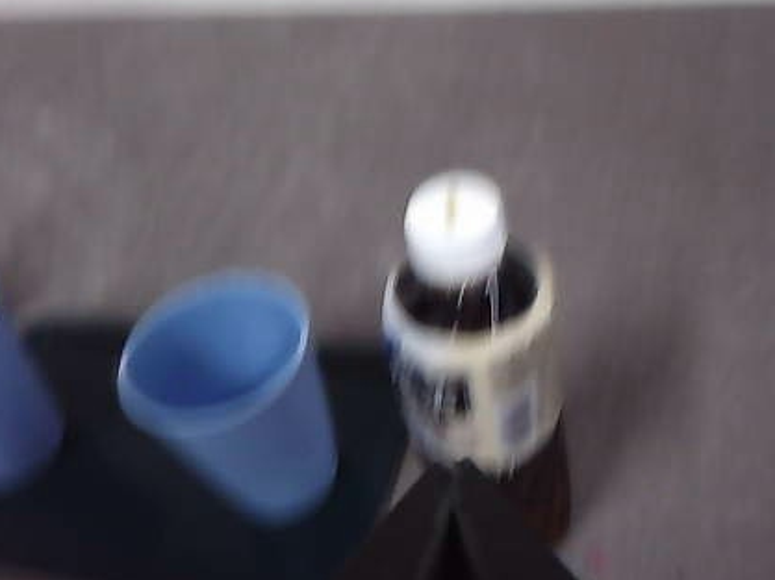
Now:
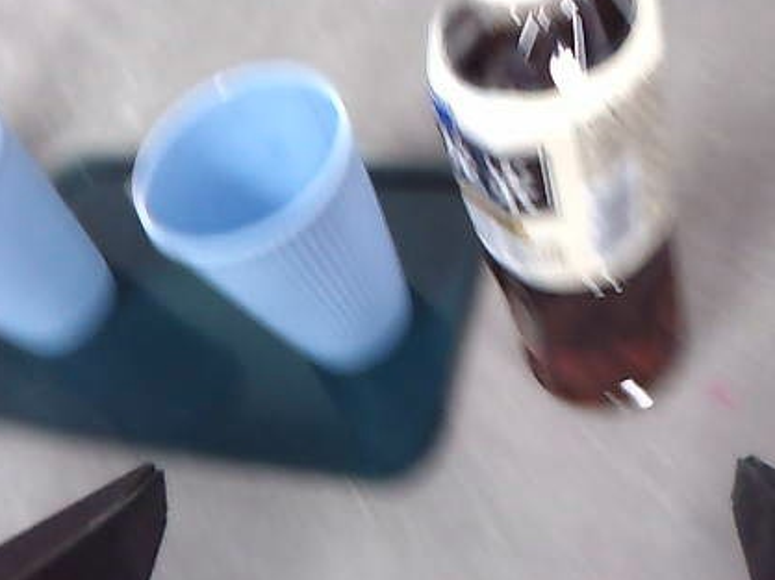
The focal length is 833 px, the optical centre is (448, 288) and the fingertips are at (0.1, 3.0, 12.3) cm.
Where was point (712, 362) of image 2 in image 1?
[590, 530]
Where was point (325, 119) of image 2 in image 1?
[289, 321]
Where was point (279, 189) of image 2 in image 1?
[242, 376]
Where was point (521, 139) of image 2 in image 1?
[450, 369]
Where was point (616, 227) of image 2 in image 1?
[514, 434]
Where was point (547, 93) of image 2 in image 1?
[471, 337]
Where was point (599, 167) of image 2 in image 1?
[505, 392]
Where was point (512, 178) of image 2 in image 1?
[441, 395]
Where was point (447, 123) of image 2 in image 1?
[397, 349]
